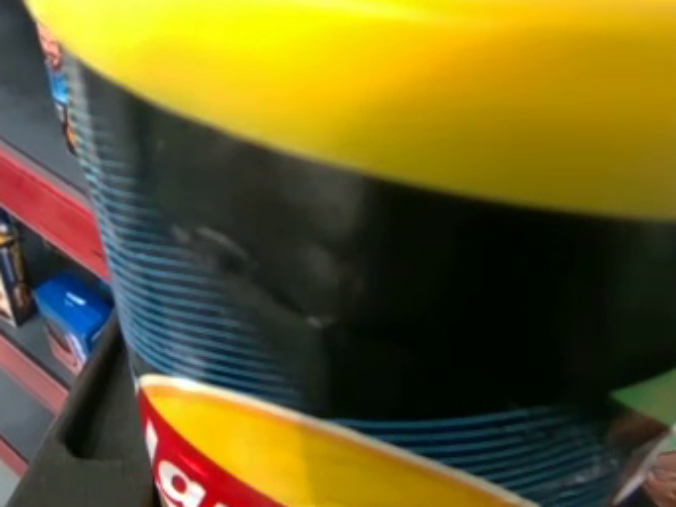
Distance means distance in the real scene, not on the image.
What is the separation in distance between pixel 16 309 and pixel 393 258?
2.773 feet

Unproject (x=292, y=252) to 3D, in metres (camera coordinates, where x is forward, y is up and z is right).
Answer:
(0.045, 0.000, -0.003)

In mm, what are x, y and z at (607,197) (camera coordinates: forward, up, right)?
(41, 3, 16)

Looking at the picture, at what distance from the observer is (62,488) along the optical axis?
0.072 meters

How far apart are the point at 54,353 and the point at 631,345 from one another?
0.824m

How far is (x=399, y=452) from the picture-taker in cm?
5.4

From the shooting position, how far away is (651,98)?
0.038 m

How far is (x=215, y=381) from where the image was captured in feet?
0.180

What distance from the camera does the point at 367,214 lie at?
0.042m

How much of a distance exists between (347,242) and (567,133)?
0.015 m

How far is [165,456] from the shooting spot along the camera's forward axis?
65 millimetres

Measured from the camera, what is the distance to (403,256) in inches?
1.73

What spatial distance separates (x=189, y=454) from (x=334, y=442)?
16 mm

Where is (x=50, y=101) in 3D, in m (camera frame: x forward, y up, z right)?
(0.485, 0.118, -0.224)

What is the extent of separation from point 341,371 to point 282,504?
0.060ft

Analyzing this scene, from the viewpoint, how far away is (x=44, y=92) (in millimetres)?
495

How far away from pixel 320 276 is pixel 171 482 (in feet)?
0.115

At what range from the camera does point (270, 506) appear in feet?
0.199
